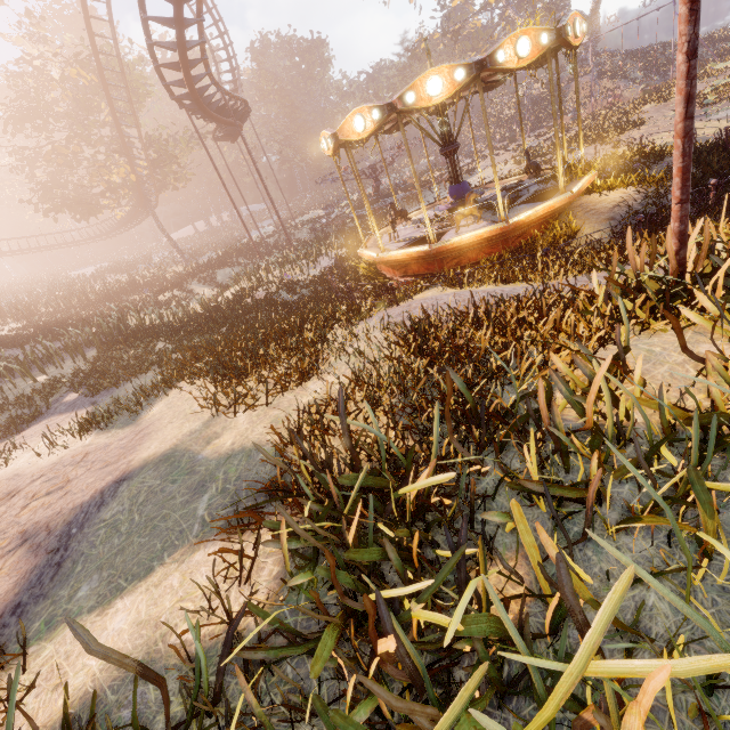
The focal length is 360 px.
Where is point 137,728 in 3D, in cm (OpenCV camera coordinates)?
(-143, 228, 229)

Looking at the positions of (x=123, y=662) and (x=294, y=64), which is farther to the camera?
(x=294, y=64)

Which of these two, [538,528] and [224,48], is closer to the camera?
[538,528]

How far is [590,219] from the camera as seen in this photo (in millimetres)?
9695

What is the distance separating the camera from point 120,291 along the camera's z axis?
31.2 m

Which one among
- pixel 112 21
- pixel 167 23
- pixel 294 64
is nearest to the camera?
pixel 167 23

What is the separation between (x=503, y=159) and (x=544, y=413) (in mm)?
34635

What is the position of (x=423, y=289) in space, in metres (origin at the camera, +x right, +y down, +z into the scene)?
(1.73, -2.23, 10.74)

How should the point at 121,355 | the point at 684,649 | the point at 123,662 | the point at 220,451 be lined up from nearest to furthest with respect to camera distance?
the point at 684,649, the point at 123,662, the point at 220,451, the point at 121,355

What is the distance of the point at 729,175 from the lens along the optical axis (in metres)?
8.66

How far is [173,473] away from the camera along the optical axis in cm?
529

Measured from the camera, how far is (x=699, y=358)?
11.0ft

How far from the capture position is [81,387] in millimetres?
10742

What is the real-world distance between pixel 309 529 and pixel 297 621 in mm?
846

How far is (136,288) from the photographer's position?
31406mm

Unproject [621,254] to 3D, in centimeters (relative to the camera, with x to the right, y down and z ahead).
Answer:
(532, -229, 759)

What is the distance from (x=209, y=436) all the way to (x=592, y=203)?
1114 centimetres

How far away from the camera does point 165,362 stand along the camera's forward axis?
982 cm

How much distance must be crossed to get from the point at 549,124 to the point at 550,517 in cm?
5061

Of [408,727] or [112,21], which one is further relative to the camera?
[112,21]

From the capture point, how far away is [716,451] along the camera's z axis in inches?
94.7

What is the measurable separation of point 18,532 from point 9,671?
279cm

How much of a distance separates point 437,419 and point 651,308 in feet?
11.2
